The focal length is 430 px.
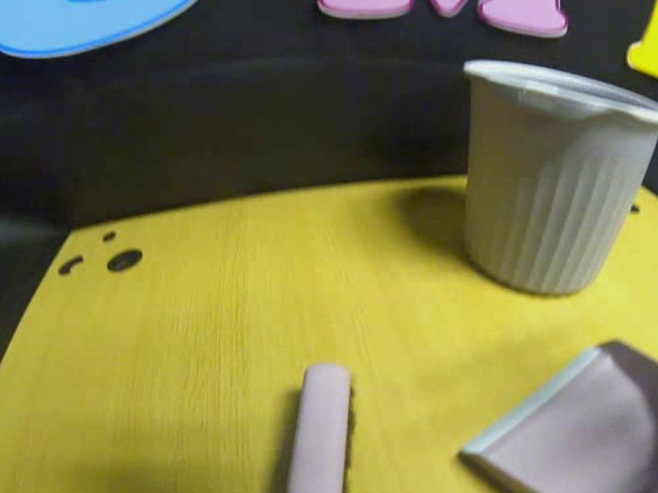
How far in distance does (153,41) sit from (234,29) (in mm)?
94

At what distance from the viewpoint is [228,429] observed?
1.029 ft

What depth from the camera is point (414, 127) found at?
1.876 feet

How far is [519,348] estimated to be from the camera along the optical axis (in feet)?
1.220

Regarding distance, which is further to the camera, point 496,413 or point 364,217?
point 364,217

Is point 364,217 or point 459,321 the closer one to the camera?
point 459,321

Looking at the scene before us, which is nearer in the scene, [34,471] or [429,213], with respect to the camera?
[34,471]

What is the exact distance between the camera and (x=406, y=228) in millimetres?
576

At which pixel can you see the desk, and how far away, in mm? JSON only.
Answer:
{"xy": [152, 394], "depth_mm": 350}

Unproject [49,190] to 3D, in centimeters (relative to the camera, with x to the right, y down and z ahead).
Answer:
(-38.5, -10.9, 48.9)

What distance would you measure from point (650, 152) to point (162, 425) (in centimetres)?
54.1

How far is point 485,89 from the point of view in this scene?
35.2 centimetres

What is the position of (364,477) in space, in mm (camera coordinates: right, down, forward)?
(26, 194, 267)

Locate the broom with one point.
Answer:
(321, 432)

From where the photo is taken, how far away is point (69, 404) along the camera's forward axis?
1.105 ft

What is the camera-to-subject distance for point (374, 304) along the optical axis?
443 millimetres

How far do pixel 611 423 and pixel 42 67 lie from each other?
0.736m

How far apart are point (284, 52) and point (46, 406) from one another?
520 mm

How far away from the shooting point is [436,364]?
1.198ft
